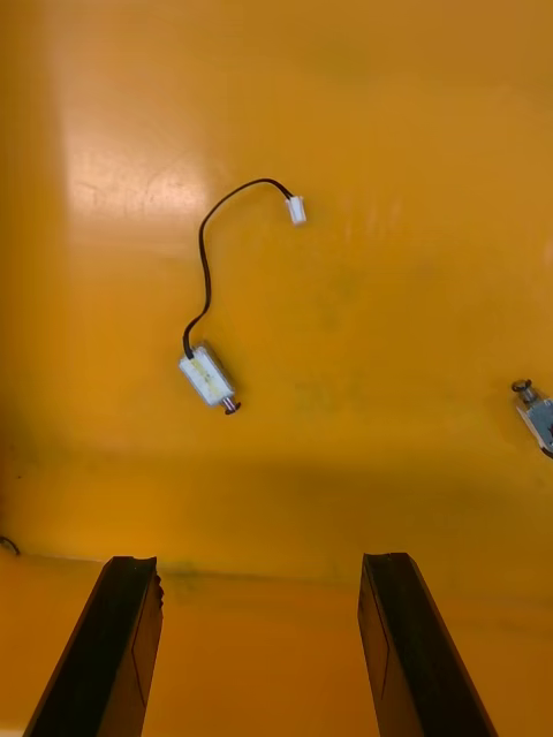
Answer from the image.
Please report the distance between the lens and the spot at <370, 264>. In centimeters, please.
15.9 centimeters
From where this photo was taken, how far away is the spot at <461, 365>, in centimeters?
16.9 centimeters
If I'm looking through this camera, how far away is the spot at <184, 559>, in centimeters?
19.1 centimeters
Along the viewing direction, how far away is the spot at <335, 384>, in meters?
0.171 meters
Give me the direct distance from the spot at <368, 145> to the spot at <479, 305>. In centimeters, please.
6.9 centimeters
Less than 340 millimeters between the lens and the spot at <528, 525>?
yes
